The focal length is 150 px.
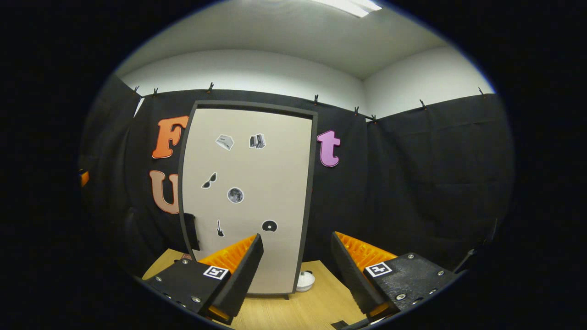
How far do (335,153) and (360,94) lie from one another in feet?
3.09

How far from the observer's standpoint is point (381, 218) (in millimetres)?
880

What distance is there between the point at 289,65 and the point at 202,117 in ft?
3.92

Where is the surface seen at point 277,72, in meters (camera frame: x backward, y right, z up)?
(-0.957, -0.141, 0.891)

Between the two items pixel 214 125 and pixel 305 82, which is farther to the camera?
pixel 305 82

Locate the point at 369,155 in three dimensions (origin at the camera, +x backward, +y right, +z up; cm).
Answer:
(-114.5, 64.5, 13.0)

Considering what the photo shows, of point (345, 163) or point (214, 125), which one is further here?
point (345, 163)

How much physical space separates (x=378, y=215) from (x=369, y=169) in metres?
0.44

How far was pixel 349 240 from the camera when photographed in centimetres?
11.5

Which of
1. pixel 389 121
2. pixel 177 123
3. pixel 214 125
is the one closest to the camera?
pixel 214 125

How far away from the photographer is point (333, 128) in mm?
1054

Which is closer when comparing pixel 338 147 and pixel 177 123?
pixel 177 123

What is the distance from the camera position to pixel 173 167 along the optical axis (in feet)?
2.22

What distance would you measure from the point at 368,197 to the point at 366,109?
1018mm

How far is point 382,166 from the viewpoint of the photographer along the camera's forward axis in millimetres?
987

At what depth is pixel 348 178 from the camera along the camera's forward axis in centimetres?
107.7

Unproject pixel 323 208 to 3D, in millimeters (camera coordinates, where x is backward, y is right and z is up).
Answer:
(-994, 207, -321)

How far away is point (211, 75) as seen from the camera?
2.449 ft

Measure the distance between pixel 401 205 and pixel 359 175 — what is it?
1.501 feet

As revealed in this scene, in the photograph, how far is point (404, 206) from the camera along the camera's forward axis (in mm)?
730

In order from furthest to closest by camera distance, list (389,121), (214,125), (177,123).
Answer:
(389,121) > (177,123) > (214,125)

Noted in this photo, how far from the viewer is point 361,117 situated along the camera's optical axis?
116.8cm

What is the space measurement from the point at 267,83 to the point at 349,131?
2.581ft
